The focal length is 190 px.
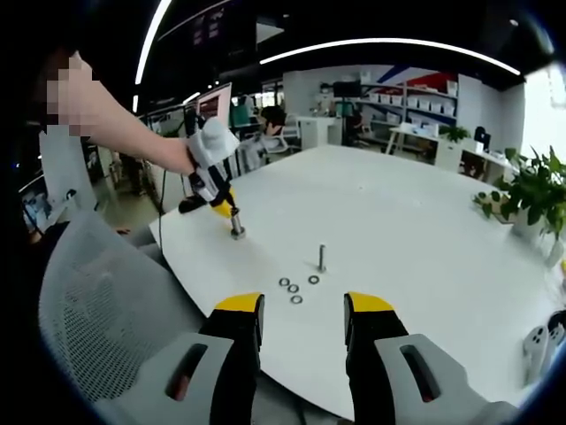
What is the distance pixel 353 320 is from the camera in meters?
0.076

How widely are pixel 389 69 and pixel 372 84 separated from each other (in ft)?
2.482

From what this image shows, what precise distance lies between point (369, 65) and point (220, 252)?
592.1cm

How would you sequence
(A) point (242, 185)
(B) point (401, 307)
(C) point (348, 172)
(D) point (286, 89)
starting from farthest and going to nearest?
1. (D) point (286, 89)
2. (C) point (348, 172)
3. (A) point (242, 185)
4. (B) point (401, 307)

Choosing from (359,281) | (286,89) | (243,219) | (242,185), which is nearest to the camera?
(359,281)

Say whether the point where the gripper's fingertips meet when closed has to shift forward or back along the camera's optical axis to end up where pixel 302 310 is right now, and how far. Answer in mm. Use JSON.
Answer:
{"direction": "forward", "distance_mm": 133}

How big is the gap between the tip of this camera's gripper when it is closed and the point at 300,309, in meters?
0.166

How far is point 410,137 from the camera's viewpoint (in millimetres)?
3771

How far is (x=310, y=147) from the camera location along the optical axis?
11.410 ft

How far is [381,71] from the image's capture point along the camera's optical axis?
3.748m

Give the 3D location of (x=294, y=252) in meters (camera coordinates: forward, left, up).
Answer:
(0.375, 0.005, -0.084)

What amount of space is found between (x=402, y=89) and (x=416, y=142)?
4.967 feet

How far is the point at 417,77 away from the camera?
322.9 centimetres

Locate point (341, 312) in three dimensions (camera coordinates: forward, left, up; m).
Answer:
(0.252, -0.069, -0.154)

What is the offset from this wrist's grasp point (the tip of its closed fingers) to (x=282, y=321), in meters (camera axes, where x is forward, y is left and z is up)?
(0.117, 0.032, -0.110)

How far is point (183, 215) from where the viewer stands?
52.6cm

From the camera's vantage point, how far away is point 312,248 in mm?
381

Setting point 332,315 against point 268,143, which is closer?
point 332,315

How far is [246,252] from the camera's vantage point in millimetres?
379

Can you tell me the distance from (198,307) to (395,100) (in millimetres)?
5475

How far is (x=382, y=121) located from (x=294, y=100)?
2.851 m

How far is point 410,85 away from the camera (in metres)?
3.461

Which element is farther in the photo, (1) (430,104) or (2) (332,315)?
(1) (430,104)

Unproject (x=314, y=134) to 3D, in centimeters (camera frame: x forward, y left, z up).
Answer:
(332.8, -33.8, 146.0)

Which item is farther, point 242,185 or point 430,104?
point 430,104

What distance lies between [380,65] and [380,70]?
0.600ft

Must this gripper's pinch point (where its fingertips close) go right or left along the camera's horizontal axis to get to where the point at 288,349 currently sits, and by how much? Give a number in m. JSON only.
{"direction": "left", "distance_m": 0.022}
